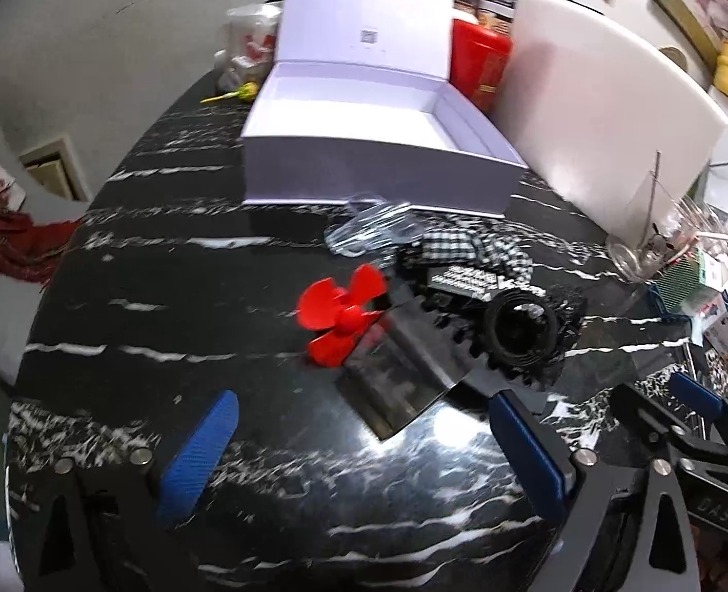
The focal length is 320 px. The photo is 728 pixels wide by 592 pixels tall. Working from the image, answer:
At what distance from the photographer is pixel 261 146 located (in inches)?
7.38

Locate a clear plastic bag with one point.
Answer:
(372,224)

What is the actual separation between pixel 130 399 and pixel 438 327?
177 millimetres

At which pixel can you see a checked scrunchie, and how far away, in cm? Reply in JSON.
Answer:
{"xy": [470, 250], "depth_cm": 18.8}

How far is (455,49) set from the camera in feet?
1.052

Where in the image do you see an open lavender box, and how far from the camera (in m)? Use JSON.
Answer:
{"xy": [362, 122], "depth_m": 0.328}

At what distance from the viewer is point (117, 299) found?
0.160m

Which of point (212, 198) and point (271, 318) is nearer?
point (271, 318)

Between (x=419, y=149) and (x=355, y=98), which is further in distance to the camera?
(x=355, y=98)

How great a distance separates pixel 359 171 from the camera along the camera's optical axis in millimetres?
216

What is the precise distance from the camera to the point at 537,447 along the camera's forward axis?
0.071m

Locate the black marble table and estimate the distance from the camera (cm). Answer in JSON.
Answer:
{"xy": [239, 322], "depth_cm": 16.9}

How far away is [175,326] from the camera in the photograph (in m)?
0.159

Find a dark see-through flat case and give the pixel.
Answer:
(398, 378)

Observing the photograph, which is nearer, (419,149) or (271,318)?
(271,318)

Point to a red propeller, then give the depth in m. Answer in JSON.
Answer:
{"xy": [341, 312], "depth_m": 0.149}

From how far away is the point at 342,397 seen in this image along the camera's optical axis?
0.155 meters

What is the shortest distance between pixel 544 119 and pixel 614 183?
12.1 cm

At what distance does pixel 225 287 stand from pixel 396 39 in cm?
37.1

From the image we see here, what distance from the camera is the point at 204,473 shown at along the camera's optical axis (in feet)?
0.243

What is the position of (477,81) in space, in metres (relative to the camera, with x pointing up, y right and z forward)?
(0.300, 0.158, 0.345)

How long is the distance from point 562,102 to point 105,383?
0.506 meters

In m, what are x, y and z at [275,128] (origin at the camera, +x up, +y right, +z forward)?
(0.180, -0.095, 0.295)
